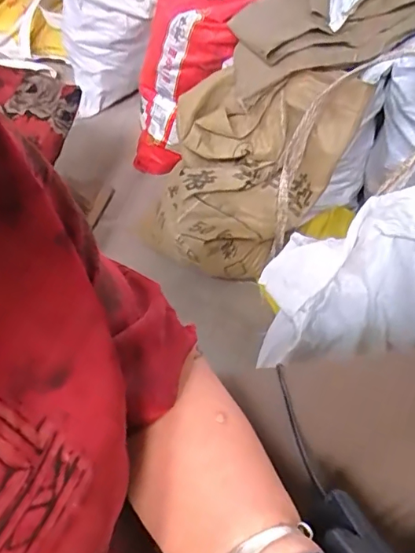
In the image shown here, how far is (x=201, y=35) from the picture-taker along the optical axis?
920 mm

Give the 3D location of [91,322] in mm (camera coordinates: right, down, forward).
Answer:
(-54, 21, 232)

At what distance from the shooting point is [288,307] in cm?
64.7

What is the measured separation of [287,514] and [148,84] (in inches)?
39.98

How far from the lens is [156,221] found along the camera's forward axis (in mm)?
1028

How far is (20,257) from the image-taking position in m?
0.210

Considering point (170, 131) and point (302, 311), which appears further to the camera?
point (170, 131)

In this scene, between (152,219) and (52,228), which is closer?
(52,228)

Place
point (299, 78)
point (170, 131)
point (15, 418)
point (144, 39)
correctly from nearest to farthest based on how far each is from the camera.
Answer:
point (15, 418)
point (299, 78)
point (170, 131)
point (144, 39)

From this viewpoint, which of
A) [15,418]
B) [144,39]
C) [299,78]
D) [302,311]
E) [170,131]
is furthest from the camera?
[144,39]

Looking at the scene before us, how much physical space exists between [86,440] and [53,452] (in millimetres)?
15

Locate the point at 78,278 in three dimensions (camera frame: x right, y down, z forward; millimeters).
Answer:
(-60, 1, 230)

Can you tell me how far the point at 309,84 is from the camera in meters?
0.819

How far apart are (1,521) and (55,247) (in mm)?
110

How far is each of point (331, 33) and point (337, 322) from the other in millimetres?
521

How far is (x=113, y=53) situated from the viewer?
4.215 feet

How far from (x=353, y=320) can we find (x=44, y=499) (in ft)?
1.713

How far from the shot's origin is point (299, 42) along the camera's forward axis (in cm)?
82.7

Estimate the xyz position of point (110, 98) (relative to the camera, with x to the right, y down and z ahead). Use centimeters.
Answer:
(-28.0, -51.5, 140.9)

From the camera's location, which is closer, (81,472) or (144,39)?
(81,472)

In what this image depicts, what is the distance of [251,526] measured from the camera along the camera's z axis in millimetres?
250

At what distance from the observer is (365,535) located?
26.2 cm

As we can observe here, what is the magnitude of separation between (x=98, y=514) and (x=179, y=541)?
0.260 feet
